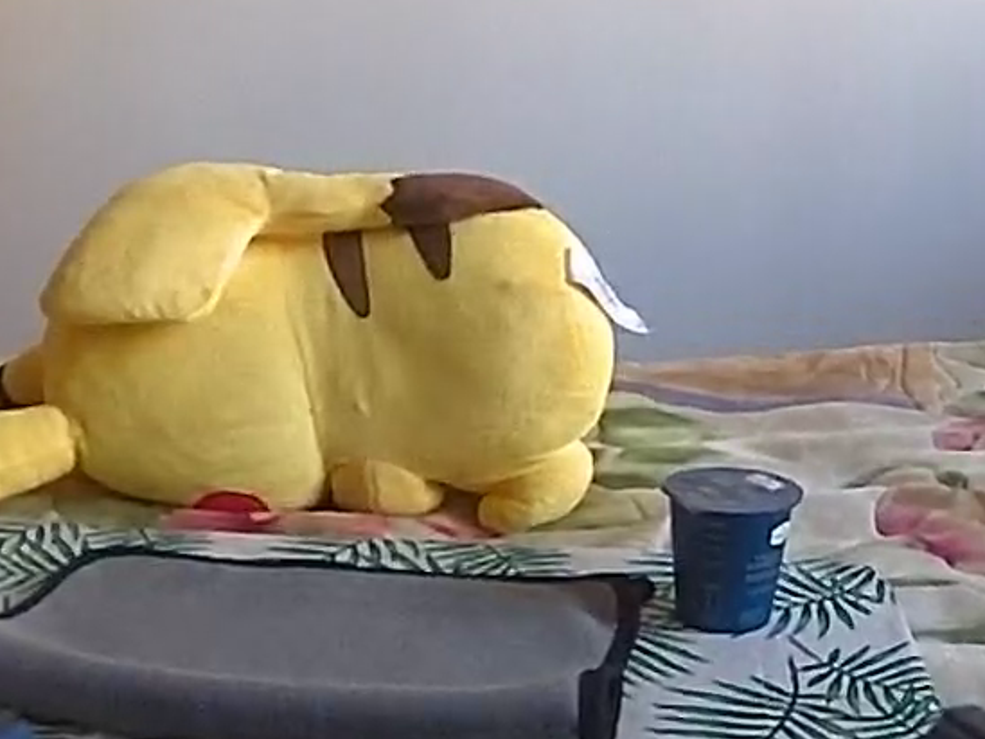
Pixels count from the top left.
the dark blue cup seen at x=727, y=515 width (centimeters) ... 5.1
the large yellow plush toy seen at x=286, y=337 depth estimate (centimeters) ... 81.4
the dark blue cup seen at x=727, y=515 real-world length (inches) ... 3.1
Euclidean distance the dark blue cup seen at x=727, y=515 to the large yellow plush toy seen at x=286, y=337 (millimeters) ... 333
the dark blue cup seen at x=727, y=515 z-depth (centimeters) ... 59.4
